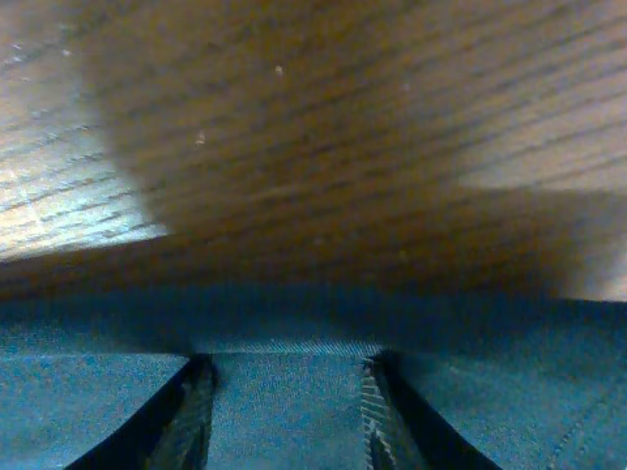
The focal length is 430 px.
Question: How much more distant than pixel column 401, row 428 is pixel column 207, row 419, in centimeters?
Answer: 2.2 cm.

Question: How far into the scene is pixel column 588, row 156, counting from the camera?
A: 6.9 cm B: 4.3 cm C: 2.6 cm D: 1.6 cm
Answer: A

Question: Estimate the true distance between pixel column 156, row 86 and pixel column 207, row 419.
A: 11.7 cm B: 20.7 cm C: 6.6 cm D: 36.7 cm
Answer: C

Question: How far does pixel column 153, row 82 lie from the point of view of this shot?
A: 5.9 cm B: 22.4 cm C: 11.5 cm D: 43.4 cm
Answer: A

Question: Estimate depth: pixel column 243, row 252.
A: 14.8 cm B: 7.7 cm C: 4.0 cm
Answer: B

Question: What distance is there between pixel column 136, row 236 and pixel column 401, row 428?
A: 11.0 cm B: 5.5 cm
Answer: B

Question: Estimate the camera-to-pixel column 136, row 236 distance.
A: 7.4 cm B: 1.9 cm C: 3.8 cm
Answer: A

